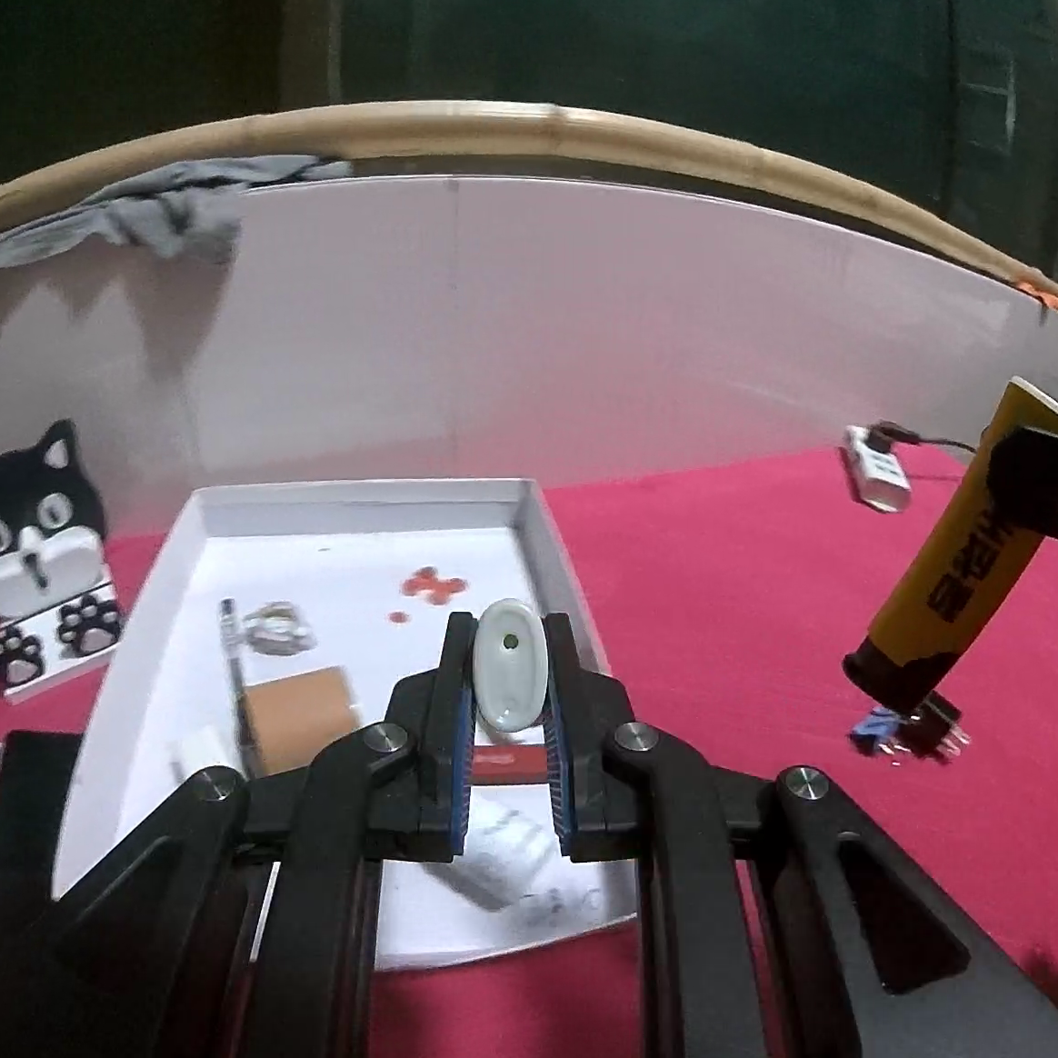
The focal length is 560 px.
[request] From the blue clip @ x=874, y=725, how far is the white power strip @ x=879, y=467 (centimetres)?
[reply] approximately 31.1 centimetres
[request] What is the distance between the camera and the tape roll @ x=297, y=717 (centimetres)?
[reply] approximately 21.7 centimetres
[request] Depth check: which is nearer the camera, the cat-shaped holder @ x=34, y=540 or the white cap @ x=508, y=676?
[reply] the white cap
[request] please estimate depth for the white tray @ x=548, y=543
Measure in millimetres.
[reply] approximately 359 millimetres
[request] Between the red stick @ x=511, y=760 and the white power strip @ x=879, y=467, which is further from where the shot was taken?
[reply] the white power strip
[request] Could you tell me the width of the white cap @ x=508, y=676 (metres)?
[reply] approximately 0.013 metres
